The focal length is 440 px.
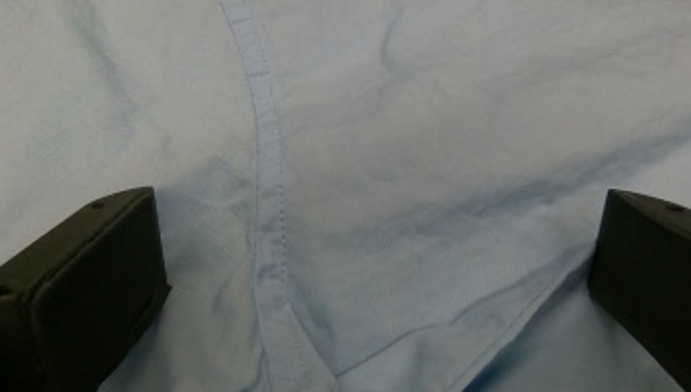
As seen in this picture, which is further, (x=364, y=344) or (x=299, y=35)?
(x=299, y=35)

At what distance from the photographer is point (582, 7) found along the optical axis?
13.9 cm

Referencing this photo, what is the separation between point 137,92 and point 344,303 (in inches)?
3.23

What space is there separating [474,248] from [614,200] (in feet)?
0.100

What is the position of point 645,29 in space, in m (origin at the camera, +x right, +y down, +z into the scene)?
(0.091, -0.051, 0.133)

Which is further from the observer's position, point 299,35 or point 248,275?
point 299,35

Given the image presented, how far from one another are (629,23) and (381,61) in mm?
79

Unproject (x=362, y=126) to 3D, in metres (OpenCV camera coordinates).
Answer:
(0.004, -0.018, 0.114)

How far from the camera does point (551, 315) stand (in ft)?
0.320

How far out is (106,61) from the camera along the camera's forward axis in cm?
13.8

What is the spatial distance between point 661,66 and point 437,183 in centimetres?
7.7

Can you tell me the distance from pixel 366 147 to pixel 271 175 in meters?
0.025

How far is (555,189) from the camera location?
4.27 inches

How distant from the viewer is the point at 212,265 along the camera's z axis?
0.335ft

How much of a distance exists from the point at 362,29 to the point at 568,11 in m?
0.066

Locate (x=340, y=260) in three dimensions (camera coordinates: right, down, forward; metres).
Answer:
(-0.001, 0.015, 0.101)

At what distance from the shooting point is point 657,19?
0.446 ft

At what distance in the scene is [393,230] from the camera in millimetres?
104

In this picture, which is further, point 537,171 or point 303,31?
point 303,31

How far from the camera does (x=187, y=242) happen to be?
0.105m

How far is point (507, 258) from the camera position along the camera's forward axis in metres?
0.102
